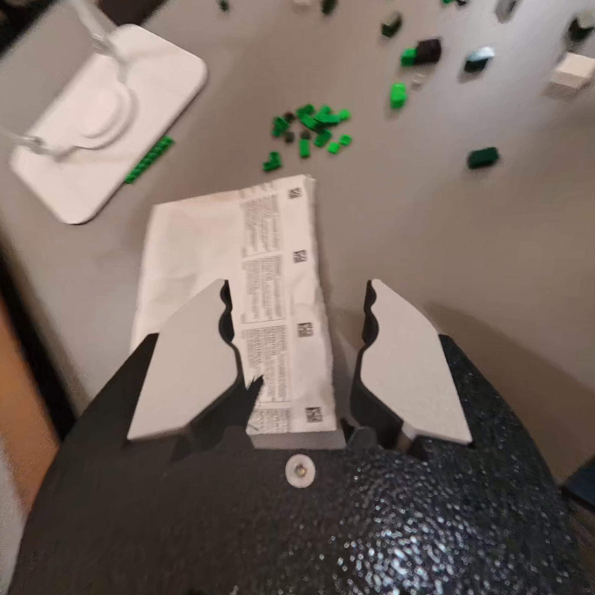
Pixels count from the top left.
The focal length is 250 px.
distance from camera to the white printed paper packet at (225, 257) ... 8.3 inches
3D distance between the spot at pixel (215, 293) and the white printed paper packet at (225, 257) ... 4.3 inches
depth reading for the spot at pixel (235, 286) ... 8.0 inches
